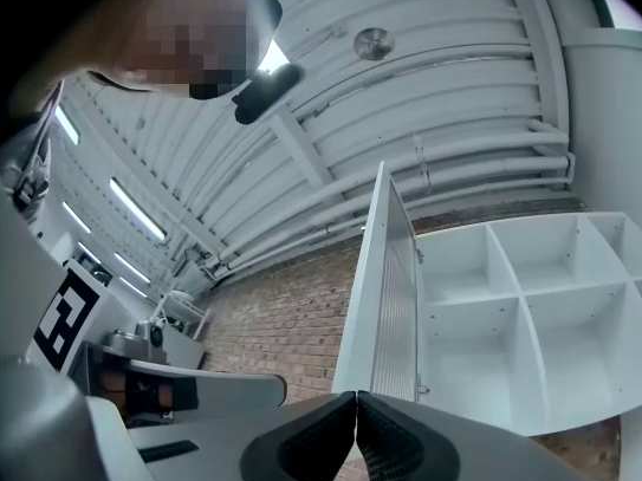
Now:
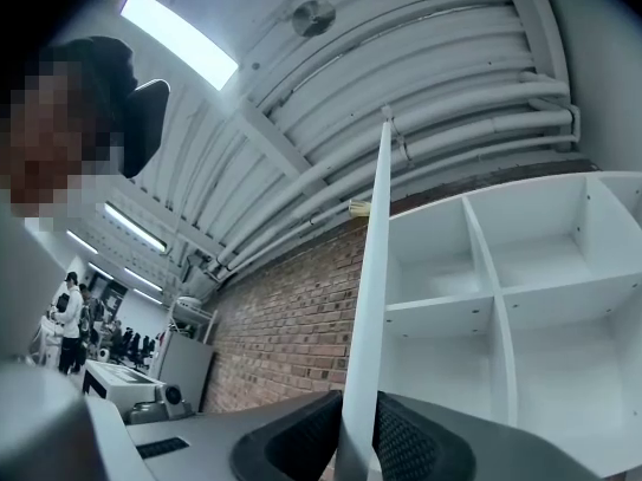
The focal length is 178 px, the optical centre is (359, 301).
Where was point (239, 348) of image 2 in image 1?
[237, 348]
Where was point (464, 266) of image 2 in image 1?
[478, 280]
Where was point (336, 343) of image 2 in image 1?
hidden
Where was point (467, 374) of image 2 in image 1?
[488, 365]
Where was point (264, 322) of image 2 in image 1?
[269, 323]
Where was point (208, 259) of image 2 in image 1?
[206, 255]
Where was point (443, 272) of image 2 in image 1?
[462, 284]
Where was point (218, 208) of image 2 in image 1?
[228, 204]
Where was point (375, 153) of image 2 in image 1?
[395, 175]
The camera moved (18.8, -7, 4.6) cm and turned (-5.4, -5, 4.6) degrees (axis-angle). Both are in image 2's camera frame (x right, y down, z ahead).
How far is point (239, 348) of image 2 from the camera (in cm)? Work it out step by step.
In image 1: (237, 348)
Lens distortion: too large to triangulate
Estimated depth ≈ 140.1 cm
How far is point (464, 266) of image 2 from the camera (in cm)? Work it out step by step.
In image 1: (478, 280)
Lens distortion: too large to triangulate
Estimated depth ≈ 58.0 cm
